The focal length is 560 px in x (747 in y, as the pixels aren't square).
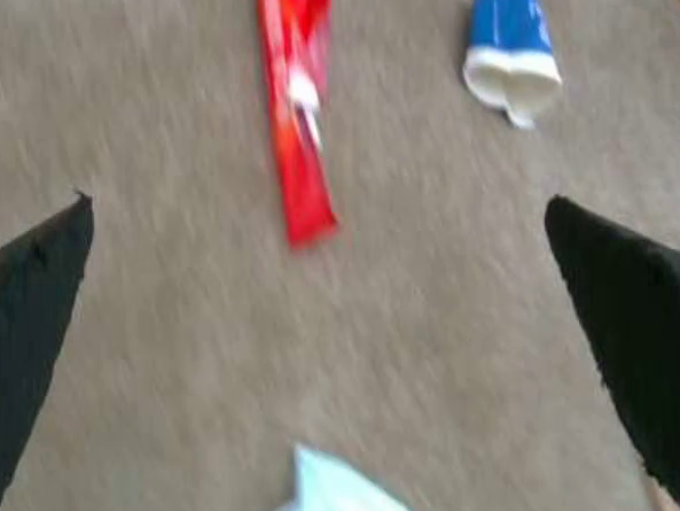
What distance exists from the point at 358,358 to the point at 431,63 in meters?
0.27

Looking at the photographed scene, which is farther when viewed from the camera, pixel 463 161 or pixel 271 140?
pixel 463 161

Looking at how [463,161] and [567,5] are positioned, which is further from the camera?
[567,5]

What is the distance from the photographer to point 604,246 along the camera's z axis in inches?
4.26

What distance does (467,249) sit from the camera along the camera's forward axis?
1.640 ft

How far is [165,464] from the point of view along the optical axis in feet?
1.00

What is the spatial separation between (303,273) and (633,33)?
74.8 cm

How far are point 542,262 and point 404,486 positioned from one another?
25.6 cm

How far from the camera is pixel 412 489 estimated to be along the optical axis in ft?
1.28

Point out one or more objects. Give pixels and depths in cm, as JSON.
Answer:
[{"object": "blue-white cup", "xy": [512, 43], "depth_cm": 56.6}, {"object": "red wrapper", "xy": [295, 85], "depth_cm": 43.2}]

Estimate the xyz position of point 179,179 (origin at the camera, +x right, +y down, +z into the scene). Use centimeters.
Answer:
(-11.0, -3.9, 36.6)

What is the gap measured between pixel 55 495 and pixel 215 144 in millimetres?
202

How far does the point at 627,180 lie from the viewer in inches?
28.28

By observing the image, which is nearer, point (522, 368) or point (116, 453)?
point (116, 453)

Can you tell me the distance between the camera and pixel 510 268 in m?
0.53

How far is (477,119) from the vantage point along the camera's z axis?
578mm

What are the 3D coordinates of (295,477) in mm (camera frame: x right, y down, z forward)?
(-29, 103, 348)

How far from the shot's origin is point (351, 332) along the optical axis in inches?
15.91
